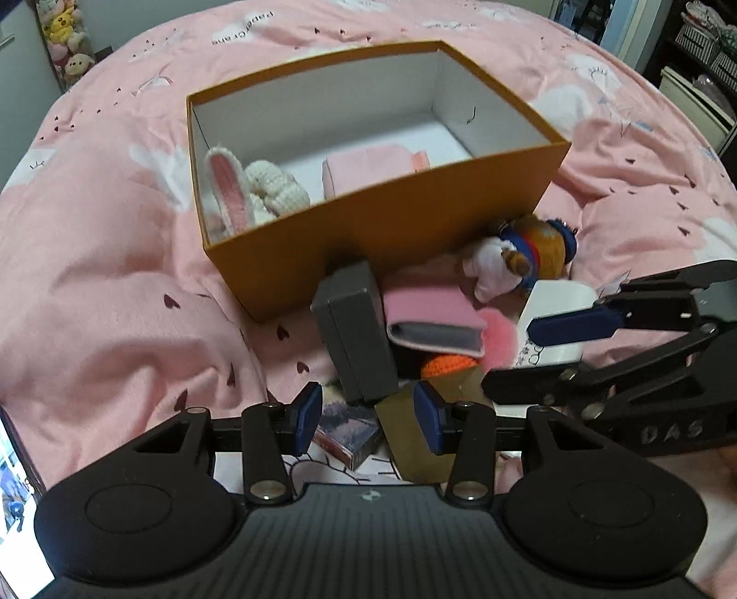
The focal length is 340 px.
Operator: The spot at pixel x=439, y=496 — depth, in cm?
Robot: ~5.9 centimetres.
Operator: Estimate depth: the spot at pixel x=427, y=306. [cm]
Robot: ~25.3 centimetres.
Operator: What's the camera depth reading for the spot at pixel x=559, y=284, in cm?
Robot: ~26.9 centimetres.
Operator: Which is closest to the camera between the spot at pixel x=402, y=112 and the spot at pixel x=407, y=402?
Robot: The spot at pixel x=407, y=402.
